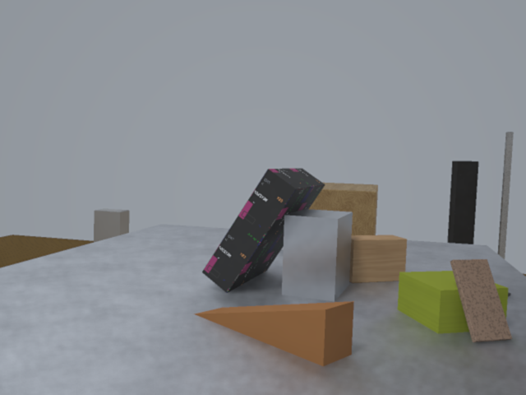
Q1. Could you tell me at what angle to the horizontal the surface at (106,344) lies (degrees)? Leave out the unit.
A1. 0

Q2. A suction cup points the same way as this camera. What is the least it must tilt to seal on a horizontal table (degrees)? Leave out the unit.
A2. 86

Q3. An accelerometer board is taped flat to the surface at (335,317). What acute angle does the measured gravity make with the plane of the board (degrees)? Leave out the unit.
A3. 0

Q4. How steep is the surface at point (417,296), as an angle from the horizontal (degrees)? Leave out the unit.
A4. 90

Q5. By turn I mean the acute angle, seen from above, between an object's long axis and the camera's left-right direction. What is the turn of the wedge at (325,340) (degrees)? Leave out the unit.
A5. 46

